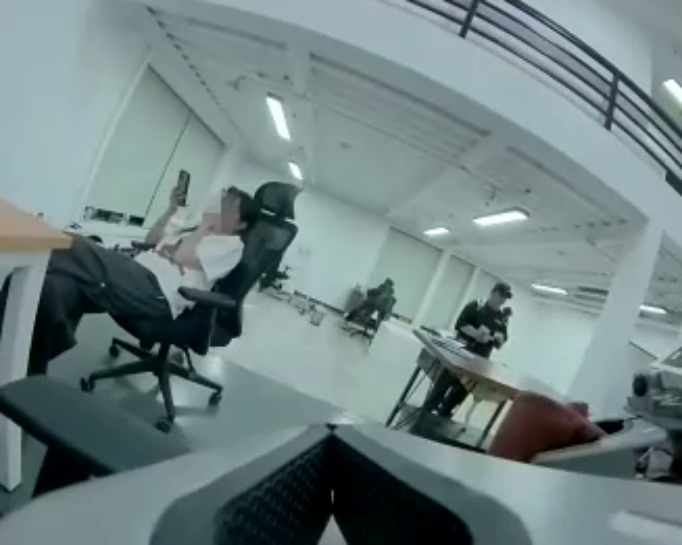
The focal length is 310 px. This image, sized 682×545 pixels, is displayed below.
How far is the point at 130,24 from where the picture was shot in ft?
7.900

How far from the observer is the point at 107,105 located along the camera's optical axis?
2704 millimetres

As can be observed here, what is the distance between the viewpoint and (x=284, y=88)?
3360mm

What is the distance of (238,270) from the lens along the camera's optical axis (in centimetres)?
143.9

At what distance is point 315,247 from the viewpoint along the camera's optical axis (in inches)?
244.21

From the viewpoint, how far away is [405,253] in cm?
612.9

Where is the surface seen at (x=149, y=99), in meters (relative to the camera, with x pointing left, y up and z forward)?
(2.437, 2.231, 3.368)

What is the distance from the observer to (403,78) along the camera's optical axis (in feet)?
7.062

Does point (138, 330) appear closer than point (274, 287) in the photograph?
Yes

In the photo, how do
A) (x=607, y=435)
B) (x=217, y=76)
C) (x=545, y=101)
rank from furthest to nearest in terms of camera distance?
(x=217, y=76)
(x=545, y=101)
(x=607, y=435)

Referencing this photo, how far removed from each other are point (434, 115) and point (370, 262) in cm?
361.8

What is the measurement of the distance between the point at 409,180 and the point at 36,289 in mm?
4683

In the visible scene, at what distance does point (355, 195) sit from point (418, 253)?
1.705 m

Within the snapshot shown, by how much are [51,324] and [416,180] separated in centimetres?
454.0

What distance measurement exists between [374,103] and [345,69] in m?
0.509

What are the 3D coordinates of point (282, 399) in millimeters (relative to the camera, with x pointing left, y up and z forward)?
(366, -804, 1888)

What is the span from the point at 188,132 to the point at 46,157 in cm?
268.3

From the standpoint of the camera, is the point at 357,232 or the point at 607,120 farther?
the point at 357,232

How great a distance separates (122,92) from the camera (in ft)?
9.291

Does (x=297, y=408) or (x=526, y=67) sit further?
(x=526, y=67)

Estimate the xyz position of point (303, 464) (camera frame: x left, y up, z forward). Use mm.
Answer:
(11, -57, 84)

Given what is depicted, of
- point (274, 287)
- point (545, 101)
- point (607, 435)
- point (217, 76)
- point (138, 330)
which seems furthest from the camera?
point (274, 287)

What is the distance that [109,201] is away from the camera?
3451 millimetres
